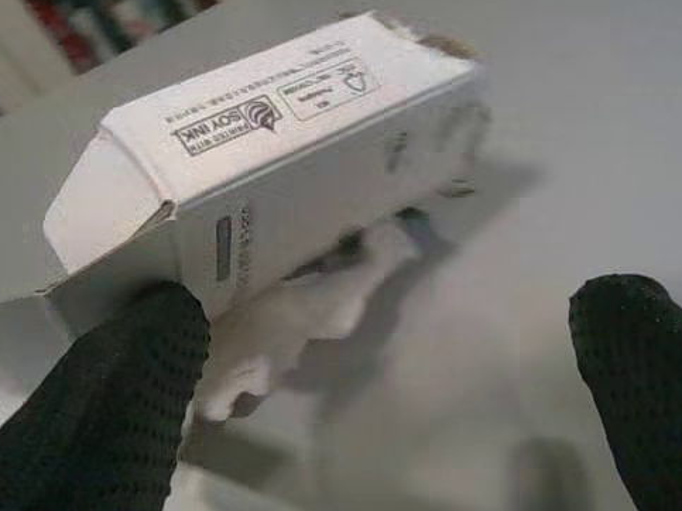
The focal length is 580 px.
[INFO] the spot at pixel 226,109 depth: 12 centimetres
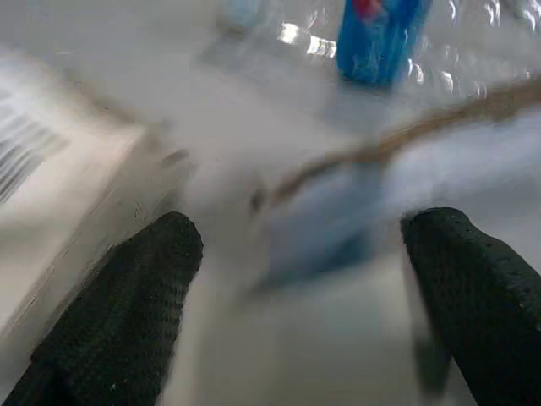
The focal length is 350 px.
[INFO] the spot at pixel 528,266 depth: 6 centimetres
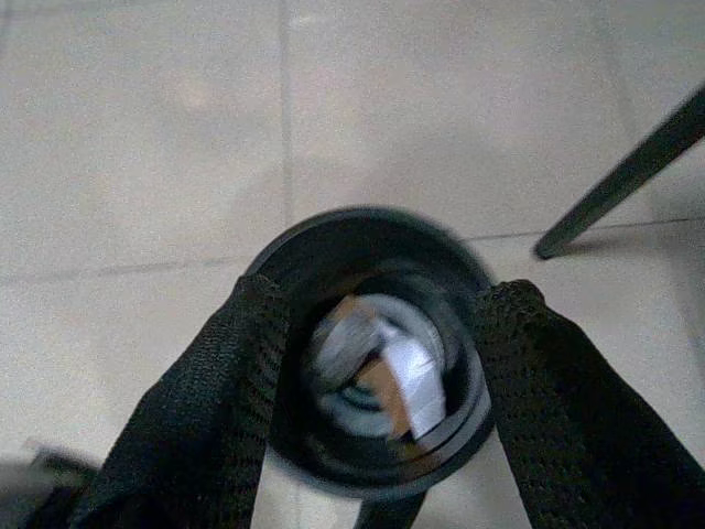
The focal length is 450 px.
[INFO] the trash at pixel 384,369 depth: 55 centimetres
